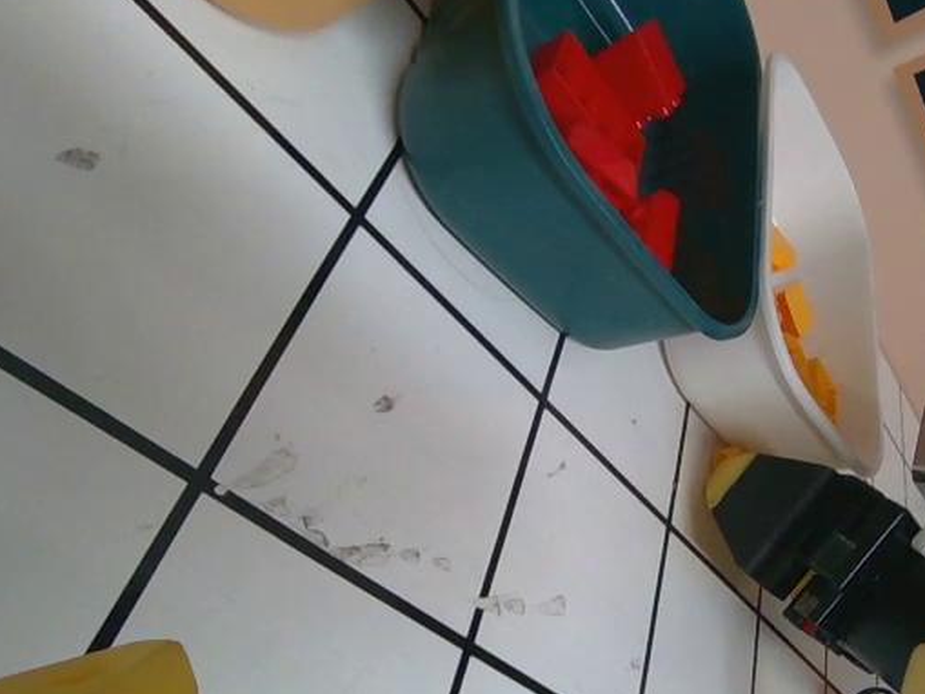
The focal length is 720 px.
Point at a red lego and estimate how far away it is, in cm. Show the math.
Location: (636, 66)
Endpoints: (623, 38), (668, 115)
Size in the image = sqrt((668 - 623)**2 + (115 - 38)**2) = 89 px
True size ~ 4.3 cm
Distance from the camera = focal length * true size / size in the image = 720 * 4.3 / 89 = 34.8 cm
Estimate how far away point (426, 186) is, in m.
0.245
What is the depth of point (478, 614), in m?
0.234
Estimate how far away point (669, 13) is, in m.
0.390
